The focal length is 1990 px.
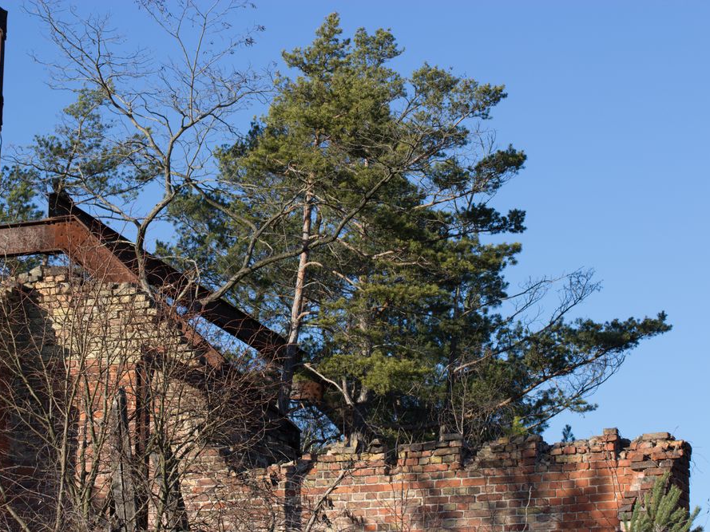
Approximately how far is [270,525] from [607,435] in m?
3.58

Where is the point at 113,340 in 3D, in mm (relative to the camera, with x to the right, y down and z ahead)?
(-2411, 750, 19879)

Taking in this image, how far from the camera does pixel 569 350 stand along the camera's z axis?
4007 cm

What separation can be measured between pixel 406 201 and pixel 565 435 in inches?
245

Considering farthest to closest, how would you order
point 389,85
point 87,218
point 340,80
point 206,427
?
point 389,85
point 340,80
point 87,218
point 206,427

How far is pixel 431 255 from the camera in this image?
37.3 metres

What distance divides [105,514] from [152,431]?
933mm

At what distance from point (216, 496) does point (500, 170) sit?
78.5ft

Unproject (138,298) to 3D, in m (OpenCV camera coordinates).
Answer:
(-2.65, 0.40, 24.40)

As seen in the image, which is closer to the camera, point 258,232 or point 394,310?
point 258,232

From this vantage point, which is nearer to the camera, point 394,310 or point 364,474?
point 364,474

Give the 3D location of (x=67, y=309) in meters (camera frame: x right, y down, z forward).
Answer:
(-3.12, 0.47, 21.58)

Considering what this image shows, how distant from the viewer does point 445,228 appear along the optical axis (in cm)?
4174

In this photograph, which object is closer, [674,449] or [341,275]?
[674,449]

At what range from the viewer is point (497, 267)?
40675mm

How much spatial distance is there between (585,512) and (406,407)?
20.0 metres

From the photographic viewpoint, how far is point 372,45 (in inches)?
1837

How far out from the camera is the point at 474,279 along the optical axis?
41.4 m

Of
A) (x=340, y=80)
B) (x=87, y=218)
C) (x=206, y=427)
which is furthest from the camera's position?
(x=340, y=80)

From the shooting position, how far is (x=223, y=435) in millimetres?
20132

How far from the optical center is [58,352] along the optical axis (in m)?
21.8

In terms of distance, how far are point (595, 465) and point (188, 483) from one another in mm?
4630

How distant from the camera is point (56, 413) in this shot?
877 inches
